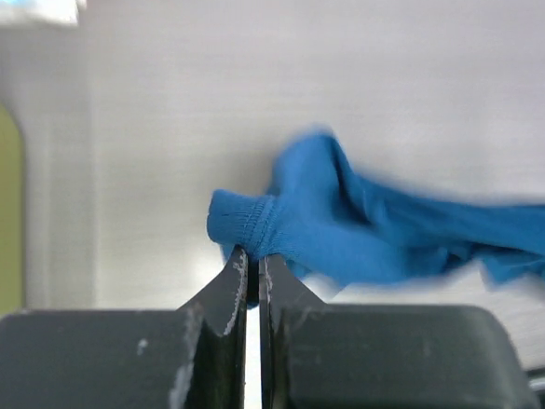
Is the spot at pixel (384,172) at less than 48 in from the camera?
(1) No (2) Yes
2
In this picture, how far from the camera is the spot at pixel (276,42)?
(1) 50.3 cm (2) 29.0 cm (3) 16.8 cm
1
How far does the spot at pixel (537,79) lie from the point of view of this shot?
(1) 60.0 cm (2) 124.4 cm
1
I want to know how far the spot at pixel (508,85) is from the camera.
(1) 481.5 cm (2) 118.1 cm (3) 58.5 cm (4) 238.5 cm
3
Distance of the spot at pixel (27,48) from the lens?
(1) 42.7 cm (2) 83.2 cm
1
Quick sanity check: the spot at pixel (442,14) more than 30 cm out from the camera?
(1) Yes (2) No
1
